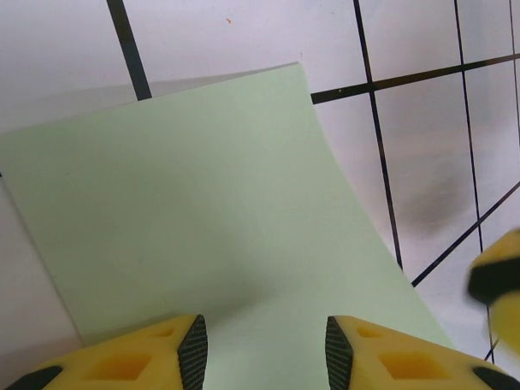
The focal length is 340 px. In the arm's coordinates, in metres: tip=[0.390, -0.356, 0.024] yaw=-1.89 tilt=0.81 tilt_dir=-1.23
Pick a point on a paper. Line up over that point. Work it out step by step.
Paper: pixel (203, 197)
Spot straight below the gripper: (236, 317)
Gap right in the picture ≈ -0.012 m
Gap up in the picture ≈ 0.037 m
Picture right, in the arm's axes = (cos(yaw), sin(yaw)) = (cos(-1.89), sin(-1.89)) = (-0.314, -0.949)
Picture up, in the arm's axes = (-sin(yaw), cos(yaw)) = (0.949, -0.314)
Move = gap right * picture right + gap up * picture up = -0.012 * (-0.314, -0.949) + 0.037 * (0.949, -0.314) = (0.039, 0.000) m
Goal = tip + move = (0.390, -0.356) + (0.039, 0.000) = (0.429, -0.356) m
Length of the move = sqrt(0.039^2 + 0.000^2) = 0.039 m
Lined up already (within 0.02 m)? 0.039 >= 0.02, so no
